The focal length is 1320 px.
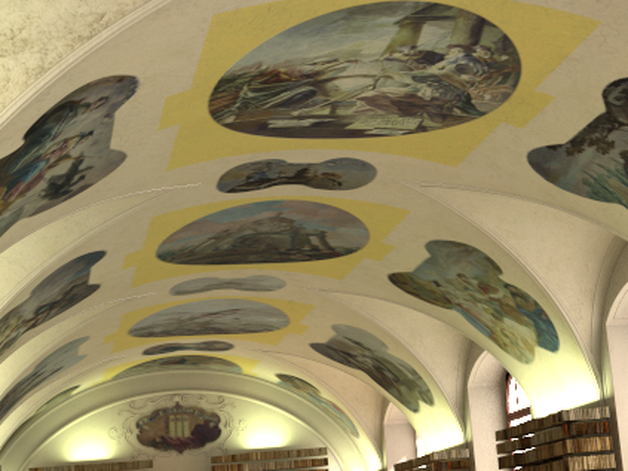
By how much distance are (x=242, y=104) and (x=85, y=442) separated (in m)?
23.2

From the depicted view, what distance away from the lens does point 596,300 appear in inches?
888

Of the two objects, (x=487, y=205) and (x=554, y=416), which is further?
(x=554, y=416)

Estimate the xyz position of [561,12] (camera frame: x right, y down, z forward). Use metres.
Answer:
(2.68, -2.40, 14.25)

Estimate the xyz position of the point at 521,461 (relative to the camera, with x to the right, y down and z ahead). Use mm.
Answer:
(3853, 4182, 24040)

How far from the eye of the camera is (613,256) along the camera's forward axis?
72.3 feet

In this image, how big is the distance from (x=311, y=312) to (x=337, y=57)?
14.9m

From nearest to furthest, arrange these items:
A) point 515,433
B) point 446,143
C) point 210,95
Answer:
point 210,95 → point 446,143 → point 515,433

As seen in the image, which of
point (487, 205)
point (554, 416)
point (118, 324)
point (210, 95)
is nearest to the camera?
point (210, 95)

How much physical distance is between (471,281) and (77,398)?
17.6 meters

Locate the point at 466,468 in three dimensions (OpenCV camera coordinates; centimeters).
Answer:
(349, 532, 2965)

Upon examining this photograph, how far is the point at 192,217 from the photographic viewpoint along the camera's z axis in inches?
853

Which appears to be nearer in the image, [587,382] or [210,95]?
[210,95]

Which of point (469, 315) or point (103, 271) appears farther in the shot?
point (469, 315)

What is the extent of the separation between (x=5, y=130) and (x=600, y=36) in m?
6.46

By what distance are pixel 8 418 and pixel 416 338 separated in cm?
1215

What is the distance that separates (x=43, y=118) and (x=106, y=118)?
4.59 ft

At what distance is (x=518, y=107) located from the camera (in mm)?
16874

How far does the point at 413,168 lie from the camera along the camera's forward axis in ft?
64.7

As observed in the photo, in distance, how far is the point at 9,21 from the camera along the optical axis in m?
12.1

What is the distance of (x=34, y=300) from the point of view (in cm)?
2202

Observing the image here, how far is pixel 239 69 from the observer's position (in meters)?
15.3

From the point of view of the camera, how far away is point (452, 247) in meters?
22.8
